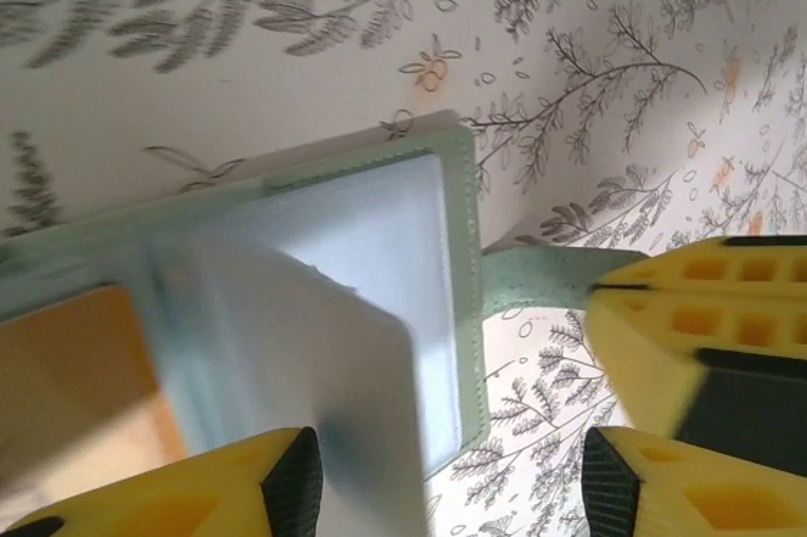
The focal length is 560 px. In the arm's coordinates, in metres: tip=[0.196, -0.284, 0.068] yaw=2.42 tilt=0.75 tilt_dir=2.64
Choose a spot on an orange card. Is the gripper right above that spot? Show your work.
Orange card: pixel (56, 392)
Going straight down, the gripper lands at: (293, 343)
Offset right in the picture ≈ -0.048 m
Offset up in the picture ≈ 0.010 m, after correcting for the viewing angle (in raw pixels, the point is below the landing spot)
Picture right, in the arm's axes = (cos(yaw), sin(yaw)) = (cos(2.42), sin(2.42)) = (-0.751, 0.661)
Picture up, in the arm's axes = (-sin(yaw), cos(yaw)) = (-0.661, -0.751)
Move = offset right × picture right + offset up × picture up = -0.048 × (-0.751, 0.661) + 0.010 × (-0.661, -0.751) = (0.029, -0.039) m
New position = tip + move = (0.196, -0.284) + (0.029, -0.039) = (0.225, -0.323) m
Distance to move = √(0.029² + (-0.039)²) = 0.049 m
Lined up (within 0.02 m)? 0.049 ≥ 0.02, so no
